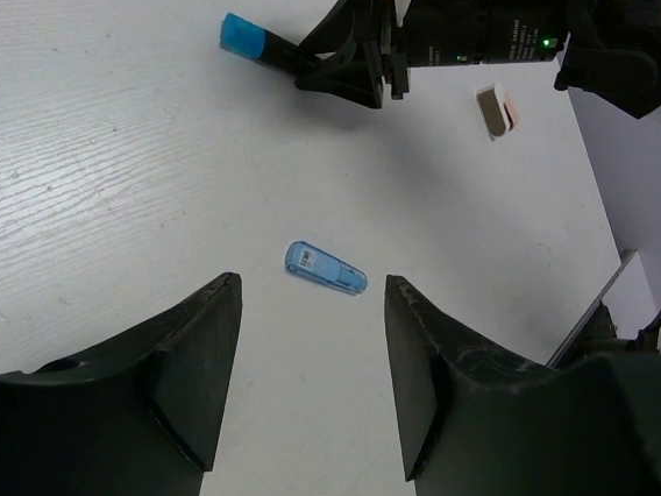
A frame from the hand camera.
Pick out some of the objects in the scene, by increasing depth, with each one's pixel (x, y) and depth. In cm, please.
- light blue eraser: [239, 36], 36.3 cm
- light blue eraser: [304, 260], 38.0 cm
- white whiteboard eraser: [499, 115], 56.9 cm

